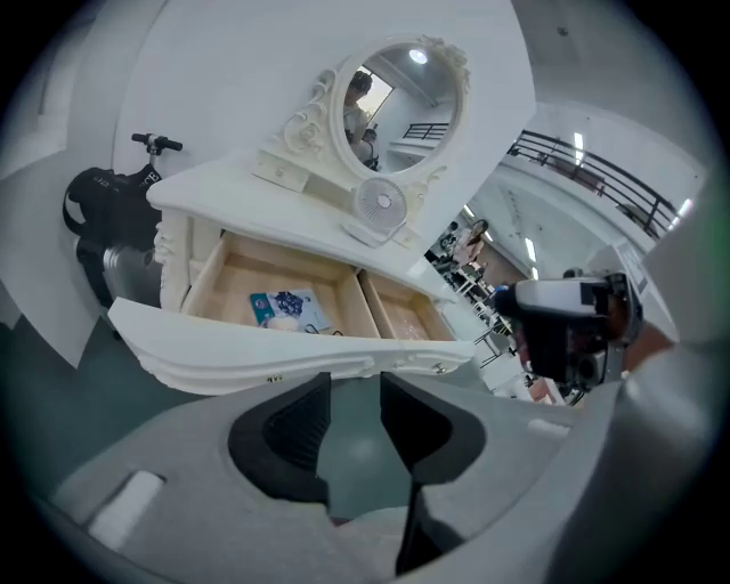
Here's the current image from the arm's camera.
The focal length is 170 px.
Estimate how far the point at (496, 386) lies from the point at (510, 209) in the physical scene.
358.2 centimeters

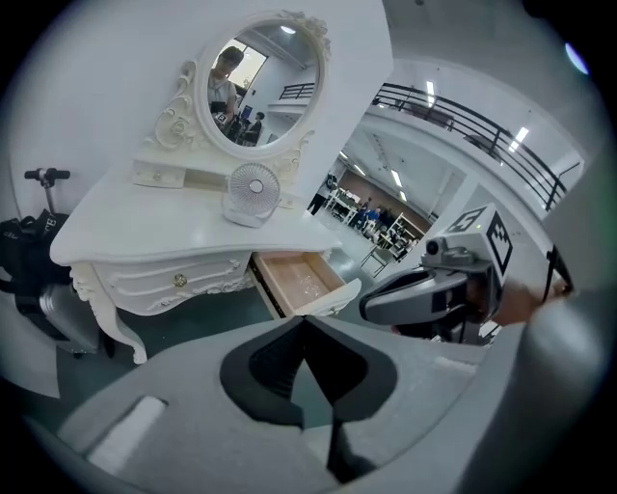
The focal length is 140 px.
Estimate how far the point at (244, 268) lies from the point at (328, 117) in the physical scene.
84.0 centimeters

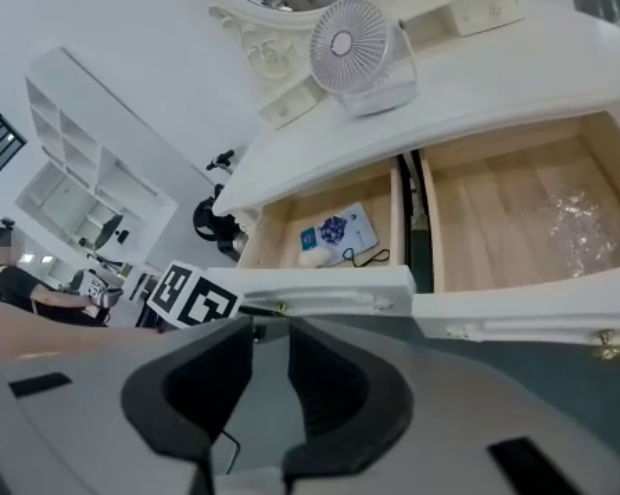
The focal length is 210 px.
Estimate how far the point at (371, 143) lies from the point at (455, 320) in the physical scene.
24.4 centimeters

